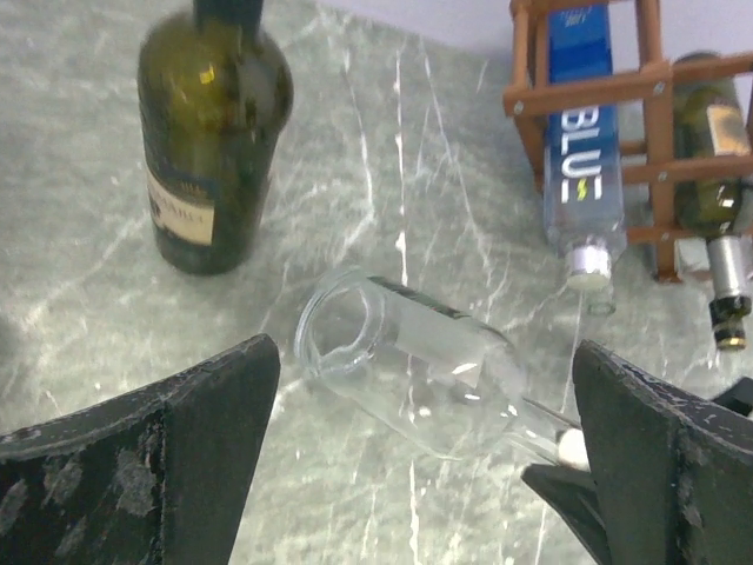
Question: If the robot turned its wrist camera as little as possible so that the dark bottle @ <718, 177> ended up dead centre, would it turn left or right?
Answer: right

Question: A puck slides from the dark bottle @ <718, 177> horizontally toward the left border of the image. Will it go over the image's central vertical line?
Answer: yes

